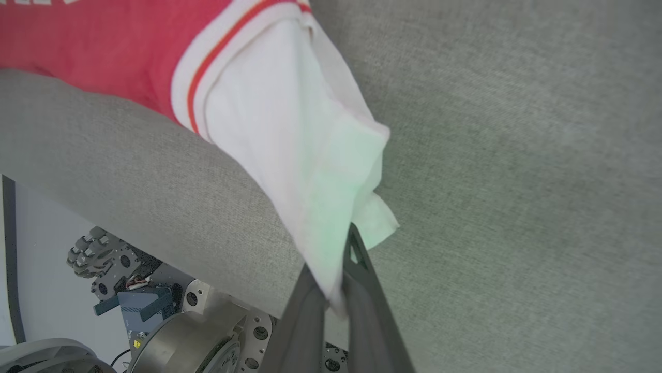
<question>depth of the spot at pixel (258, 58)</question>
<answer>7.7 cm</answer>
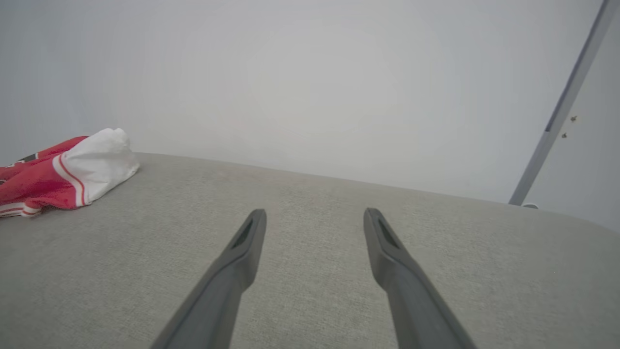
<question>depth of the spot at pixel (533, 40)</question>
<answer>41.1 cm</answer>
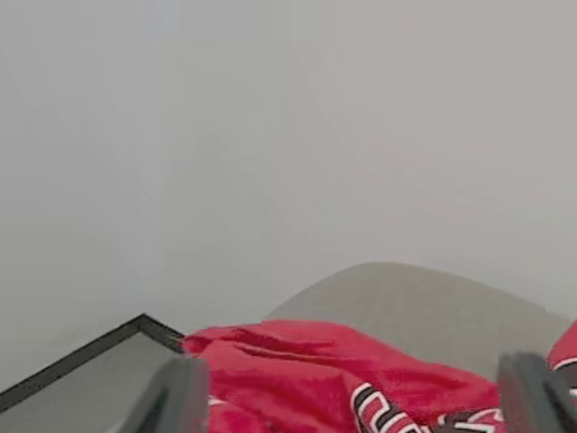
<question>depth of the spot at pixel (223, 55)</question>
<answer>79.5 cm</answer>
